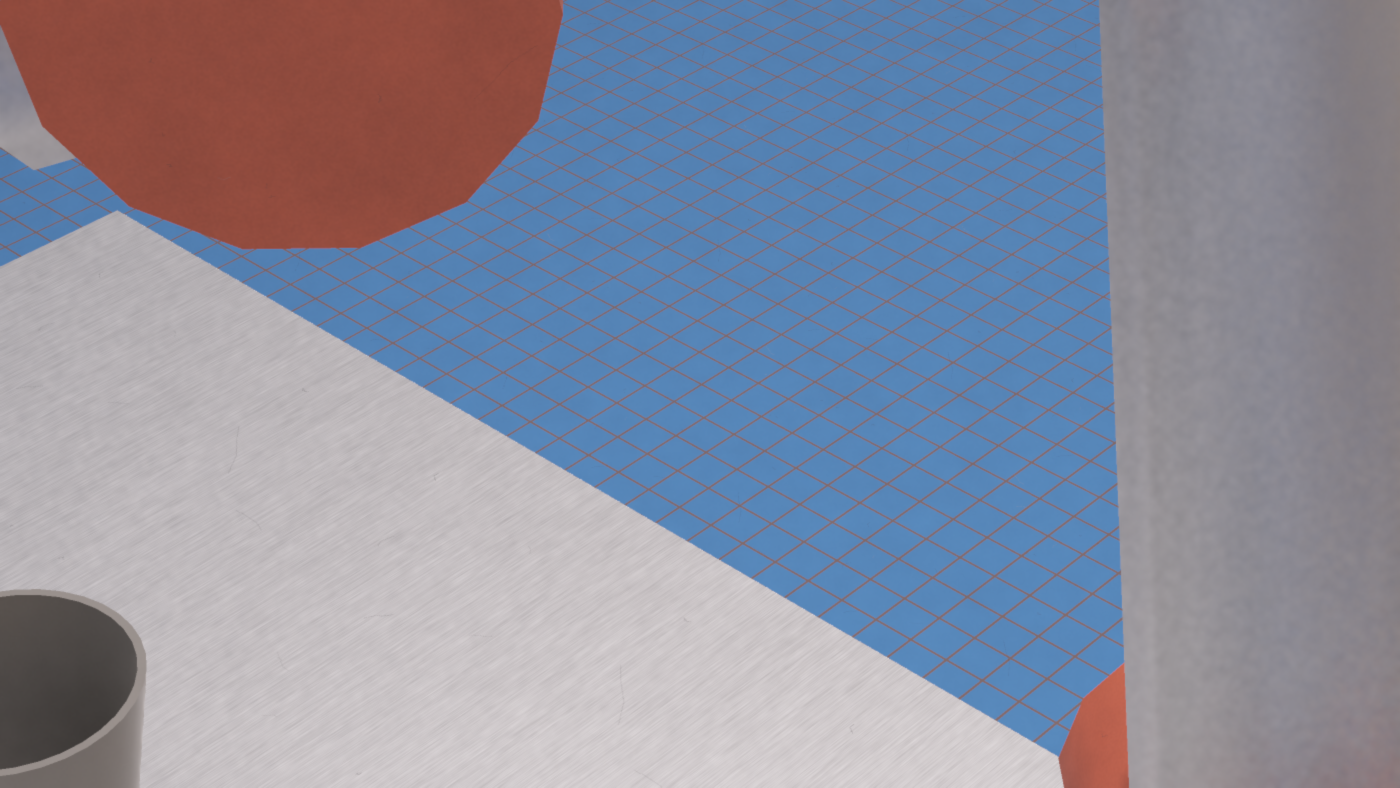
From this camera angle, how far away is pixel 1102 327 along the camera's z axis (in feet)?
9.36

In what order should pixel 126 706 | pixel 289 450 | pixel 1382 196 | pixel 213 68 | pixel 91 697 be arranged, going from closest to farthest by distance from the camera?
pixel 213 68, pixel 1382 196, pixel 126 706, pixel 91 697, pixel 289 450

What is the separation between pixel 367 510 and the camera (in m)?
1.11

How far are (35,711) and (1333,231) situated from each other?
541mm

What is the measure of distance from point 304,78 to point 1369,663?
11.31 inches

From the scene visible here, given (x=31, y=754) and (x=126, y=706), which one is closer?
(x=126, y=706)

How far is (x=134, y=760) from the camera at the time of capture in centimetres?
91.1

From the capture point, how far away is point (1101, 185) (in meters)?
3.08

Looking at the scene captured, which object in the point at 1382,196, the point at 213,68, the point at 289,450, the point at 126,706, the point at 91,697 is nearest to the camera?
the point at 213,68

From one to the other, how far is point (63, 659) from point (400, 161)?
45.8cm

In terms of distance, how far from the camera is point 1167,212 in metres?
0.59

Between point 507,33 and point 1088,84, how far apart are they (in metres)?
2.80

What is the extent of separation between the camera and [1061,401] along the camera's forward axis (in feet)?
9.01

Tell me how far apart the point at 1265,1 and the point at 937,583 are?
1989 mm

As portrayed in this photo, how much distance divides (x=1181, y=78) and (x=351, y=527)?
0.60 metres

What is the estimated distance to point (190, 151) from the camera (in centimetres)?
53.4

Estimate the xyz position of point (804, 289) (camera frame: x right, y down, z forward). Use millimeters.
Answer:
(109, -109, 2909)

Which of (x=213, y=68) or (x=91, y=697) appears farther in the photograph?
(x=91, y=697)

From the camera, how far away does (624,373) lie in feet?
9.14

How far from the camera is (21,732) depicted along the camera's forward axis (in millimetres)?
959

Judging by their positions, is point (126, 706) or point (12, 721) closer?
point (126, 706)

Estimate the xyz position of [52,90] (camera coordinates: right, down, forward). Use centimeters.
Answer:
(-12.2, -5.7, 52.6)

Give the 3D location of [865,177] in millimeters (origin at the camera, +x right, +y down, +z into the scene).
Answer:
(183, -240, 3092)
